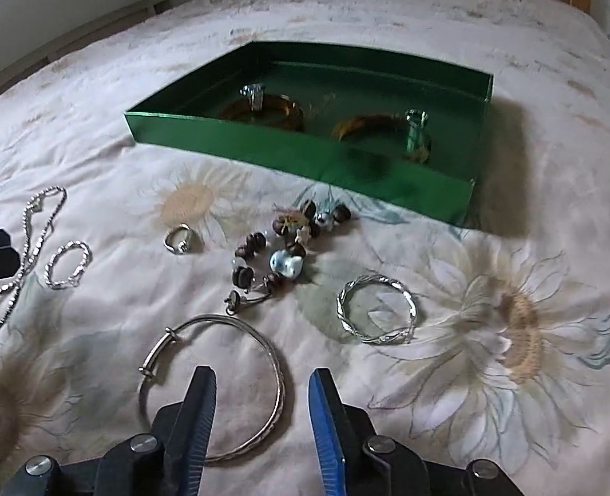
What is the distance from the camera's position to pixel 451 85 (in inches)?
12.99

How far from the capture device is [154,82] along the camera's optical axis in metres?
0.435

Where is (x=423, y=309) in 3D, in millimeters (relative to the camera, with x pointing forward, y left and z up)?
(162, -57, -28)

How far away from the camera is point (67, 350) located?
0.159 metres

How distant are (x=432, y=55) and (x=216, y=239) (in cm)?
41.8

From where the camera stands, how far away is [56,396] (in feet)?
0.459

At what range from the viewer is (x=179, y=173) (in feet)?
0.831

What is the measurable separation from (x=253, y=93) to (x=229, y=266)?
0.621 ft

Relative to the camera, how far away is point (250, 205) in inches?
8.65

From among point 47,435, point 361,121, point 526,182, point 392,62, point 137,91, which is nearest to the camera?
point 47,435

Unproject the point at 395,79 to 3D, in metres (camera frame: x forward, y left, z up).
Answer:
(0.353, -0.103, 0.187)

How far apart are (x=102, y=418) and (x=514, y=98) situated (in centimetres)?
46.0

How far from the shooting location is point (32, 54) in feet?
3.353

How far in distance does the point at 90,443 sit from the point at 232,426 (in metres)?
0.071

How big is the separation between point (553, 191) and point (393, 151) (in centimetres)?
12.7

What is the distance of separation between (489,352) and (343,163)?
136 mm

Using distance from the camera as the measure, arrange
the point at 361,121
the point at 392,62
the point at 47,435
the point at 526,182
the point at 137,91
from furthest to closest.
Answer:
the point at 137,91
the point at 392,62
the point at 361,121
the point at 526,182
the point at 47,435

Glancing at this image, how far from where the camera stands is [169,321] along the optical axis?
0.167 metres

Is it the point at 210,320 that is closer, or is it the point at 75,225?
the point at 210,320

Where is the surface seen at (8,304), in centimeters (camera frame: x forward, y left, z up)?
(18.8, 21.4, -3.6)

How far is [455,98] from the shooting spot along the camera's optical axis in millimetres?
321

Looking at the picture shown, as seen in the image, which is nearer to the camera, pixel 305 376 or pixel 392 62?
pixel 305 376

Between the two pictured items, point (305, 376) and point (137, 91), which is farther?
point (137, 91)
